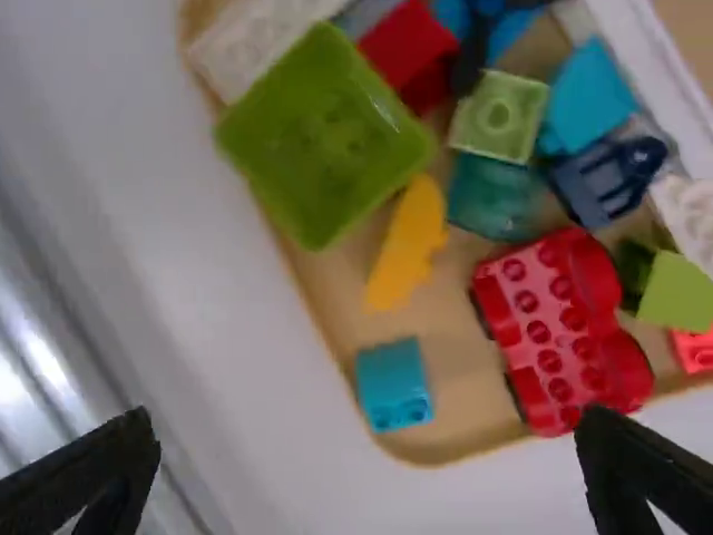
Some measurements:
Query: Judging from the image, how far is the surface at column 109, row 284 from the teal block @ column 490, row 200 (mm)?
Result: 212 millimetres
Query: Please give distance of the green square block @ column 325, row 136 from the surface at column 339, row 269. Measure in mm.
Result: 69 millimetres
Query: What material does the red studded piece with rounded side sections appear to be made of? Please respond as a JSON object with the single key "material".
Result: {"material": "plastic"}
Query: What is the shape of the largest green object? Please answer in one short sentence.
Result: The largest green object is square with slightly rounded corners.
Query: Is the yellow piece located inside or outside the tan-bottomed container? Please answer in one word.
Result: Inside
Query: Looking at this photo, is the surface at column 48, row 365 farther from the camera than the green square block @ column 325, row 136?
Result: yes
